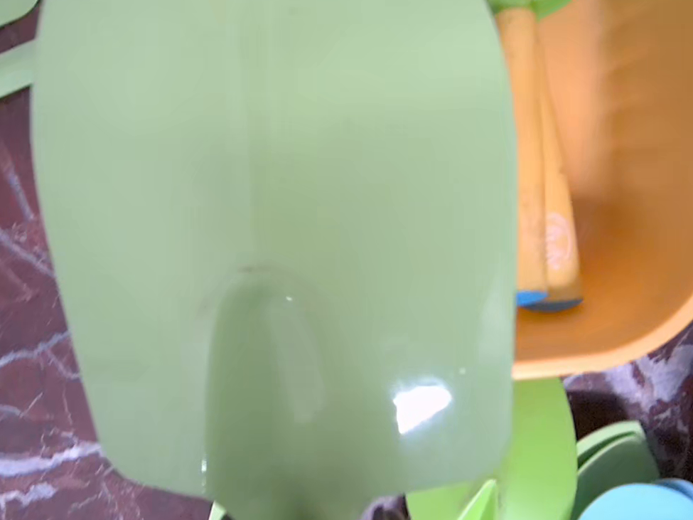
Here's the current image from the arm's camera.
Depth of the surface at column 534, row 279 from the viewer in inches?
6.8
I'm wondering how far the surface at column 611, row 149 is from the surface at column 114, row 4. Use inches.
8.2
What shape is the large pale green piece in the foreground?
It is a broad, flat blade with rounded corners and a raised rounded ridge near one end.
How distant is the green shovel at column 271, row 138 from the yellow box at column 669, row 102 in inches?
7.1
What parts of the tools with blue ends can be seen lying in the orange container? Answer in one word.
Handles
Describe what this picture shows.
A large pale green shovel-like piece fills the foreground, partly covering an orange container with blue-tipped handles in it, with other green and blue items nearby on a dark red marbled surface.
Tell me the distance from the viewpoint to the yellow box at column 669, row 102. Use inches.
7.3
